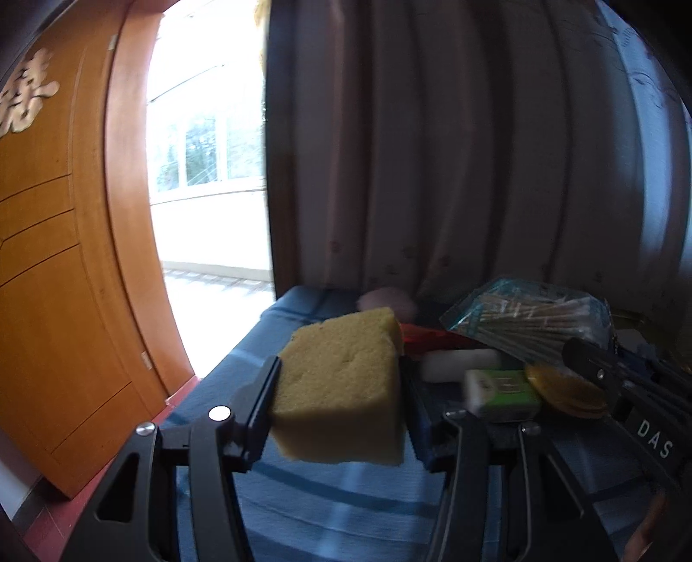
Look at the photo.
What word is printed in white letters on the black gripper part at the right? DAS
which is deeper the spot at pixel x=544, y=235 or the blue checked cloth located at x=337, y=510 The spot at pixel x=544, y=235
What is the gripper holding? a yellow sponge block
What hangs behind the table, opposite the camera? Curtain
